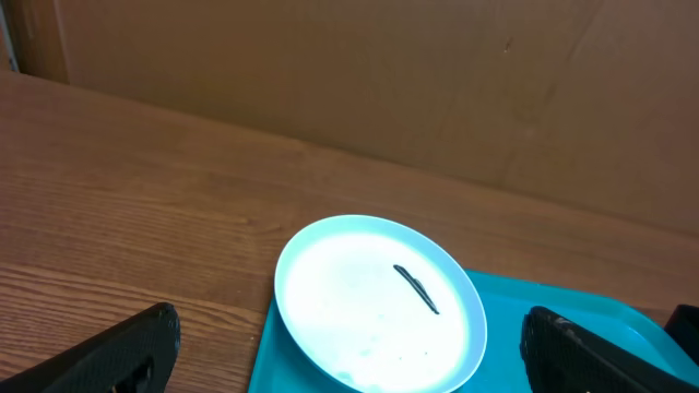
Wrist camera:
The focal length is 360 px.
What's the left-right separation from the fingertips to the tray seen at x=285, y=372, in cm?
Left by 4.5 cm
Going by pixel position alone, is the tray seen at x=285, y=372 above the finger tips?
No
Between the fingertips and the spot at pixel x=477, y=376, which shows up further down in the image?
The spot at pixel x=477, y=376
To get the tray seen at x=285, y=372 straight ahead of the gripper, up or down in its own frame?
Down
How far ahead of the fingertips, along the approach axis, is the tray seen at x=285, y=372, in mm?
Around 98 mm
